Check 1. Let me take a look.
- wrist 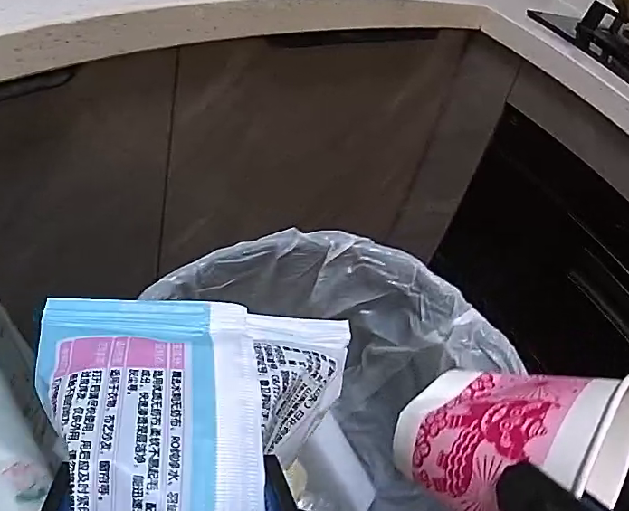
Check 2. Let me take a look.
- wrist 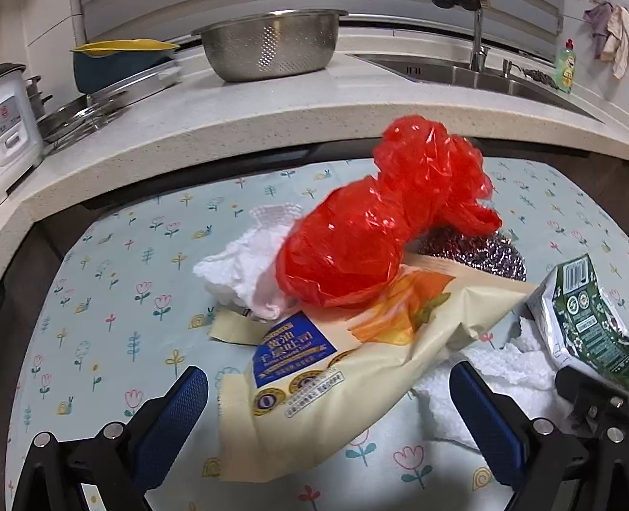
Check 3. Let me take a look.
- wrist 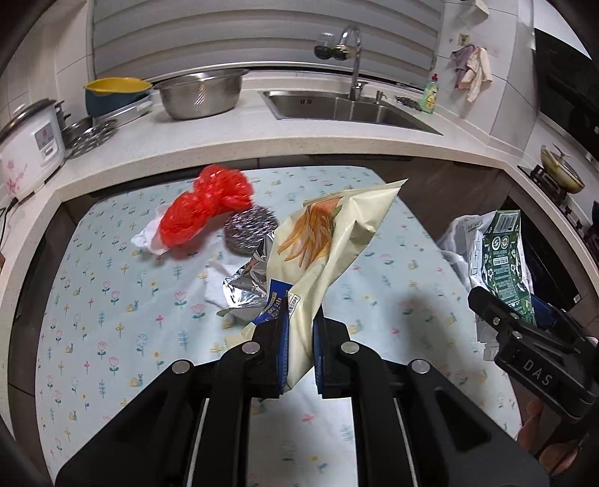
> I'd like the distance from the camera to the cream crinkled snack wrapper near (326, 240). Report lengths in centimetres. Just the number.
11.3
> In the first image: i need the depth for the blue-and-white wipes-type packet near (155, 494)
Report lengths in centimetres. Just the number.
9.7
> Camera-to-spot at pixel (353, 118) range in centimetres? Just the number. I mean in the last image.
85.7
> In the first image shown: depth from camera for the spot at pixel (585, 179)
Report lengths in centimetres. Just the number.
74.3
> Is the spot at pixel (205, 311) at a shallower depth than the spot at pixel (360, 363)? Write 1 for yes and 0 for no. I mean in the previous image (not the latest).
0
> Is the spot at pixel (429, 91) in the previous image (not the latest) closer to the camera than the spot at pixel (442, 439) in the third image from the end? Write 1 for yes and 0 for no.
0
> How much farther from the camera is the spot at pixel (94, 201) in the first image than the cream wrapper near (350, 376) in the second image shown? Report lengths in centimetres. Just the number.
41.9
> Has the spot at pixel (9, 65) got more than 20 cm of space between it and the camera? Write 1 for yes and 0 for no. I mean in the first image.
1
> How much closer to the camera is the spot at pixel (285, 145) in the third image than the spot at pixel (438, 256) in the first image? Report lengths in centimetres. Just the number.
58.3
